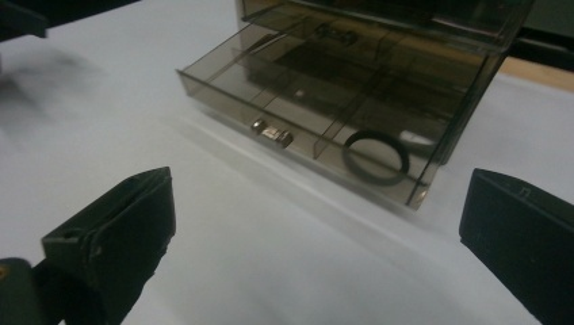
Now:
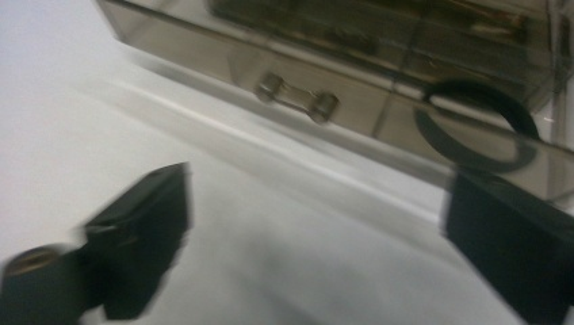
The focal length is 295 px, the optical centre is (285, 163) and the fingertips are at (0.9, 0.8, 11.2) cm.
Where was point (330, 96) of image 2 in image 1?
[288, 134]
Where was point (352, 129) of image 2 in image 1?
[303, 154]
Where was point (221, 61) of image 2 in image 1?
[237, 111]
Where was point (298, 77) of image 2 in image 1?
[274, 123]
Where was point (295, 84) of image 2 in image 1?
[272, 126]
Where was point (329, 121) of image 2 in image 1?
[288, 148]
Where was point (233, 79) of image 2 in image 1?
[243, 121]
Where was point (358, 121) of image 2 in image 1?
[305, 149]
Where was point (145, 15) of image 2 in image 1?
[201, 84]
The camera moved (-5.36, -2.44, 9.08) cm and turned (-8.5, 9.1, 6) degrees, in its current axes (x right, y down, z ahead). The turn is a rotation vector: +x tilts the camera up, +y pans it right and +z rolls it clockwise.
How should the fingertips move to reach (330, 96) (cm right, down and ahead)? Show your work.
Match in image 1: (288, 134)
Lens distortion: small
With the camera's turn undone = (288, 134) rotated by (8.5, -9.1, -6) degrees = (235, 91)
Parallax in x = 235 − 330 = -95 px
Pixels from centre = 235 − 285 = -50 px
Depth = (focal length × move right − pixels from centre × move ahead) / parallax = (295 × (-5.36) − (-50) × 9.08) / (-95) = (-1581.2 − (-454)) / (-95) = -1127.2 / (-95) = 11.9 cm
Right of the camera = (x − centre x) × depth / focal length = (330 − 285) × 11.9 / 295 = 1.8 cm
Down from the camera = (y − centre y) × depth / focal length = (96 − 163) × 11.9 / 295 = -2.7 cm
Offset = (right, down, depth) − fingertips = (1.8, -2.7, 11.9) − (0.9, 0.8, 11.2) = (0.9, -3.5, 0.7) cm
If I closed now, would that point be between the fingertips? no
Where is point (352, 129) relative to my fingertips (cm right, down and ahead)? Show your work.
Match in image 1: (303, 154)
Lens distortion: small
With the camera's turn undone = (303, 154) rotated by (8.5, -9.1, -6) degrees = (253, 110)
Parallax in x = 253 − 352 = -99 px
Pixels from centre = 253 − 285 = -32 px
Depth = (focal length × move right − pixels from centre × move ahead) / parallax = (295 × (-5.36) − (-32) × 9.08) / (-99) = (-1581.2 − (-290.56)) / (-99) = -1290.64 / (-99) = 13.0 cm
Right of the camera = (x − centre x) × depth / focal length = (352 − 285) × 13.0 / 295 = 3.0 cm
Down from the camera = (y − centre y) × depth / focal length = (129 − 163) × 13.0 / 295 = -1.5 cm
Offset = (right, down, depth) − fingertips = (3.0, -1.5, 13.0) − (0.9, 0.8, 11.2) = (2.1, -2.3, 1.8) cm
If I closed now, would that point be between the fingertips? no
